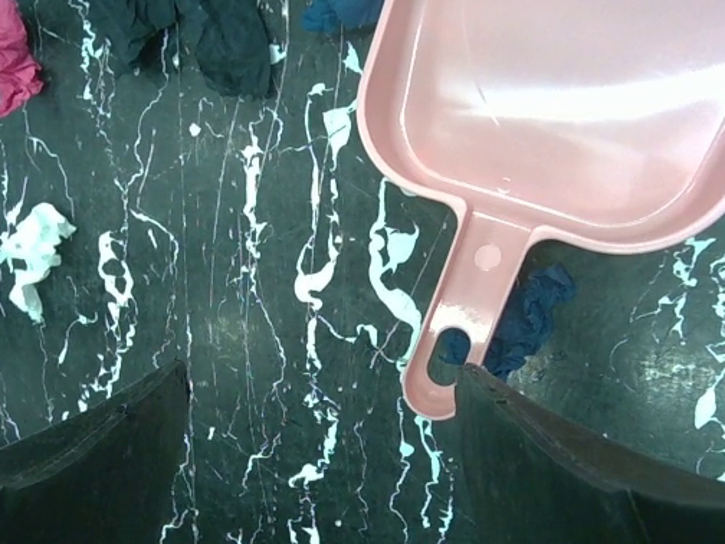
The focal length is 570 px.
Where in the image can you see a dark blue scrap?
(532,318)

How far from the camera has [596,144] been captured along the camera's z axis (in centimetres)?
22.6

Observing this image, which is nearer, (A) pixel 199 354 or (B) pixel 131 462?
(B) pixel 131 462

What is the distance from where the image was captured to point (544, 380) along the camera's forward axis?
245 mm

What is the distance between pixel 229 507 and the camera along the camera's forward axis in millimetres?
314

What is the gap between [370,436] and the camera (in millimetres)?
277

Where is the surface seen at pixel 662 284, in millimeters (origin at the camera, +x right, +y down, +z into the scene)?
(116, 5, 226)

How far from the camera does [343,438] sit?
282mm

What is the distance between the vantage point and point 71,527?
0.251 feet

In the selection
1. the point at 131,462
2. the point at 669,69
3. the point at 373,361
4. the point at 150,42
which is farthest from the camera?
the point at 150,42

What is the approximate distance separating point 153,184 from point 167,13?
0.086 meters

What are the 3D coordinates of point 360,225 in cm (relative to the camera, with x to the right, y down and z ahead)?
(-0.1, -2.2, 26.6)

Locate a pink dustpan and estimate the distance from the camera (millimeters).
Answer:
(583, 81), 225 millimeters

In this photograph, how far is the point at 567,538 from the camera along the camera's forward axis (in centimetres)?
7.8

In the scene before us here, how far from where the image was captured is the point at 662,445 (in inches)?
9.13

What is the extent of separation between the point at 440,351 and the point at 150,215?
183 mm

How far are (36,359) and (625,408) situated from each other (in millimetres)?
344

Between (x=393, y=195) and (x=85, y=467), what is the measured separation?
0.196 m

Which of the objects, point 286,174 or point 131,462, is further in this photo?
point 286,174
